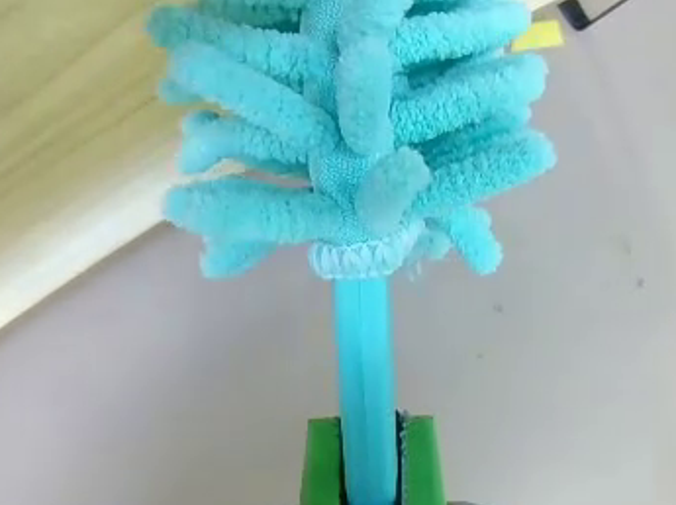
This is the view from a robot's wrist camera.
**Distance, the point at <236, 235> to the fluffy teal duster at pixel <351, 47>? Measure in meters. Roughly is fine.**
0.03

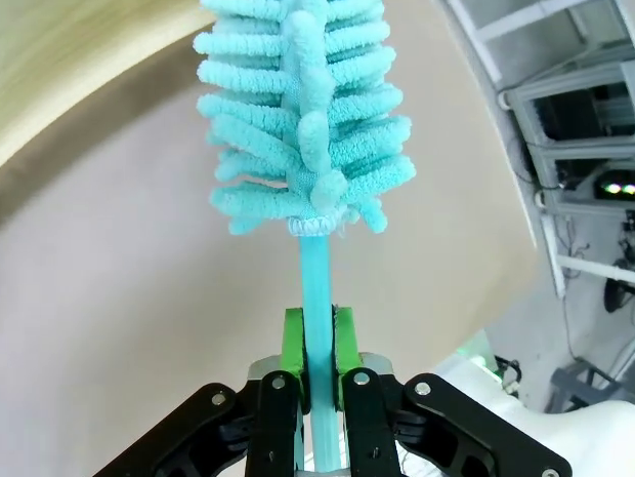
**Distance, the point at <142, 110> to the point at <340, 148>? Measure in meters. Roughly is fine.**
0.28

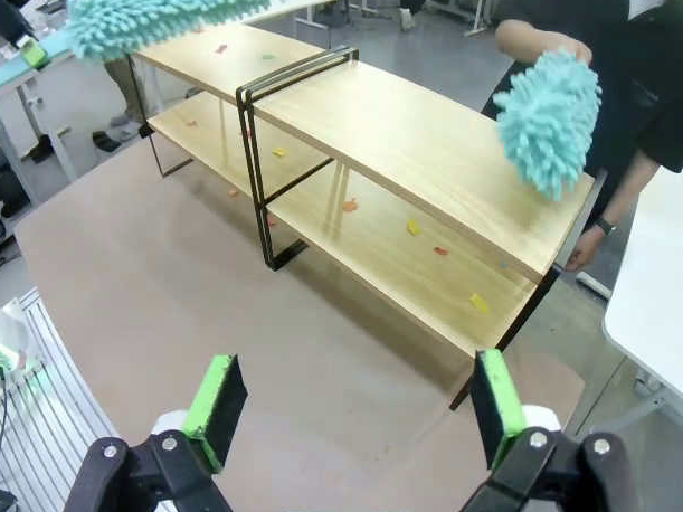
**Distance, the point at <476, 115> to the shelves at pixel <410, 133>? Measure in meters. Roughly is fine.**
0.11

